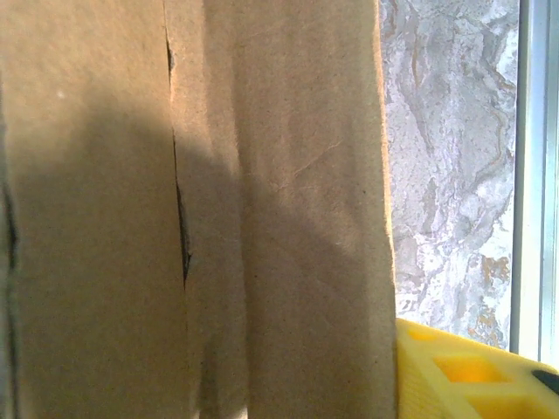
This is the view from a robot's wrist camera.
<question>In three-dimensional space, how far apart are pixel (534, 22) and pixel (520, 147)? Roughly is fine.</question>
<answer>Somewhere around 8 cm.</answer>
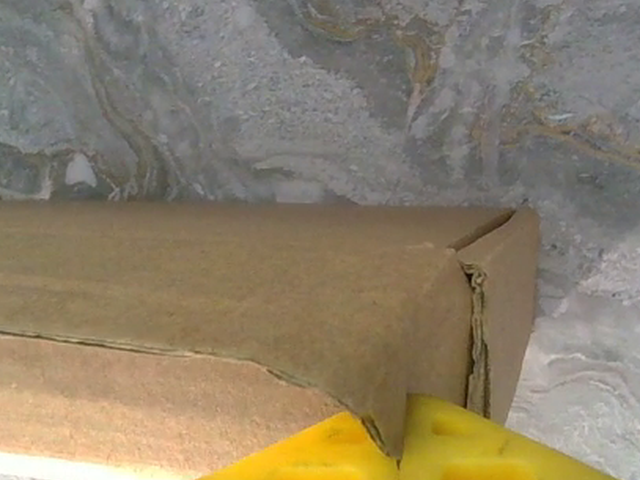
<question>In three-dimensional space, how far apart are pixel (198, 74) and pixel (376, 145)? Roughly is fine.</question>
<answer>Somewhere around 10 cm.</answer>
